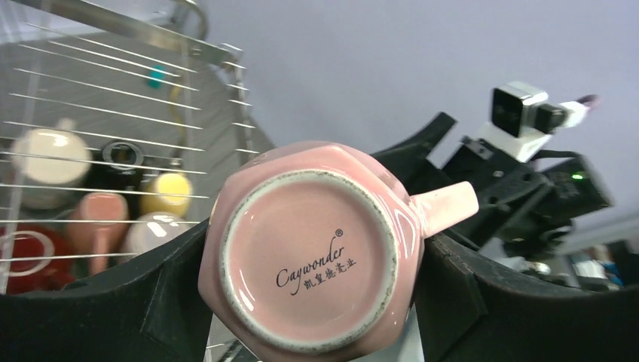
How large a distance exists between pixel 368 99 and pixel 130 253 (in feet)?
1.87

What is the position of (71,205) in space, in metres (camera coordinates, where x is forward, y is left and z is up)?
(0.485, 0.374, -0.034)

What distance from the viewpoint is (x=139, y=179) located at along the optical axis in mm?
512

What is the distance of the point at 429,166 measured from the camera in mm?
348

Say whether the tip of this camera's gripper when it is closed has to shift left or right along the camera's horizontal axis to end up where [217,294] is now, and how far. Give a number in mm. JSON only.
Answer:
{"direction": "left", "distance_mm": 28}

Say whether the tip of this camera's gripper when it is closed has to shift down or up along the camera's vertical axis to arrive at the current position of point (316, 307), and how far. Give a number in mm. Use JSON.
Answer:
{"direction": "down", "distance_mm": 18}

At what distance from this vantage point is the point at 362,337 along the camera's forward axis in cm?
9.2

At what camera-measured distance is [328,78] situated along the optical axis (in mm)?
786

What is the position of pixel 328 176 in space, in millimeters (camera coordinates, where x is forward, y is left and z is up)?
(94, -3, 2)

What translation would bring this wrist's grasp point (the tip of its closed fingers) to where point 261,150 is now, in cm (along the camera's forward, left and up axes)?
(74.7, 15.8, 10.8)

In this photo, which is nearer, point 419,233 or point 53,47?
point 419,233

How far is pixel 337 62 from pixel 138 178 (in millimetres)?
494

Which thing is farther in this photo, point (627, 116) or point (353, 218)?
point (627, 116)

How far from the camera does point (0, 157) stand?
1.706ft

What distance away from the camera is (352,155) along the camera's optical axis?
0.10 meters

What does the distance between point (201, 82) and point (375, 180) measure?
88.0 centimetres

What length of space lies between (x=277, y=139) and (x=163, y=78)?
0.33m

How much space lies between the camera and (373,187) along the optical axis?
0.320 feet

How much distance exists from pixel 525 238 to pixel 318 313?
36.6 cm

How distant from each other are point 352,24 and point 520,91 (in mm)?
501

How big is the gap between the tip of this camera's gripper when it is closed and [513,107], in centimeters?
24.1

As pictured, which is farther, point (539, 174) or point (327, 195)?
point (539, 174)

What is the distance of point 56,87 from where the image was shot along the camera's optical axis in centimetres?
62.7

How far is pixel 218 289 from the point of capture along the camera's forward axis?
0.10m

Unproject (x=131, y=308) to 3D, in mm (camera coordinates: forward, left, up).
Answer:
(73, 43, -29)

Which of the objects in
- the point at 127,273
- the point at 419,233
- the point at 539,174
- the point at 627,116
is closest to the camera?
the point at 127,273

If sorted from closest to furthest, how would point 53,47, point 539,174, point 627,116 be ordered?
1. point 539,174
2. point 627,116
3. point 53,47
